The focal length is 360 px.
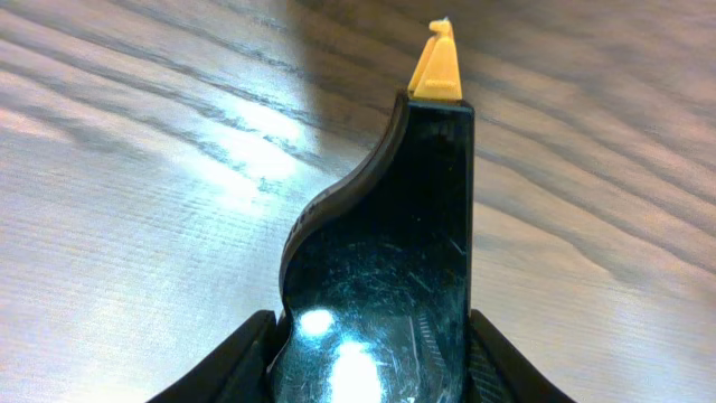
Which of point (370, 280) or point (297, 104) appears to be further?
point (297, 104)

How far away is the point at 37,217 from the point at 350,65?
0.14 metres

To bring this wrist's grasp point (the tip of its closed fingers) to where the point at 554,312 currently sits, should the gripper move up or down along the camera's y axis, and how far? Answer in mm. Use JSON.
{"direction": "down", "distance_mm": 21}

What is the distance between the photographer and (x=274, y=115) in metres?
0.12

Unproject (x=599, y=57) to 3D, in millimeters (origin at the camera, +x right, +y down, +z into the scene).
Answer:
(75, -45, 113)

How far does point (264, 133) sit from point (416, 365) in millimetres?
87

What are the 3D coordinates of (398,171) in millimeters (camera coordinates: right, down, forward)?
(7, -5, 63)

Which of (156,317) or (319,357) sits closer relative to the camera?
(319,357)

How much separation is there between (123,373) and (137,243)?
9.8 cm

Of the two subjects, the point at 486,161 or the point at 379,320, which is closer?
the point at 379,320

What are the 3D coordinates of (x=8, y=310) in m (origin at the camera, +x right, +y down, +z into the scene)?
(-0.163, 0.050, 0.167)

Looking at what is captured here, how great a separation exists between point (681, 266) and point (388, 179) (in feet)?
0.58

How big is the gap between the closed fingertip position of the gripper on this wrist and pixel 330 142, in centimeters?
6.3

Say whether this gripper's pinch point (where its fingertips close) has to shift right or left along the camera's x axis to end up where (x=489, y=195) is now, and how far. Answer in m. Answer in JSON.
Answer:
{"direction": "right", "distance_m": 0.050}

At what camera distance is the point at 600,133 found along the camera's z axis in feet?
0.42

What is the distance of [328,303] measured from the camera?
0.07 m

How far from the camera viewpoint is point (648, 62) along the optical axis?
11.4 cm

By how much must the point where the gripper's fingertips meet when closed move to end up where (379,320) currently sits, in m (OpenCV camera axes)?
(0.005, -0.010, -0.024)

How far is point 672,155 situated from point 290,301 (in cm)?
14.7

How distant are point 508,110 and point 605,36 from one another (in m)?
0.03

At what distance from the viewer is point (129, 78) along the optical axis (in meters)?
0.11

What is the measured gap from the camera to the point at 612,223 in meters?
0.15

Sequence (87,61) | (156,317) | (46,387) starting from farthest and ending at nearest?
1. (46,387)
2. (156,317)
3. (87,61)

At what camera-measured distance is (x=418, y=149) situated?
62mm

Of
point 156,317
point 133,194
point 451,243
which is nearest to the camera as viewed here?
point 451,243

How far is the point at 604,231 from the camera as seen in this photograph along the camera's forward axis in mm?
151

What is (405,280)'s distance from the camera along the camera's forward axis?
0.07 m
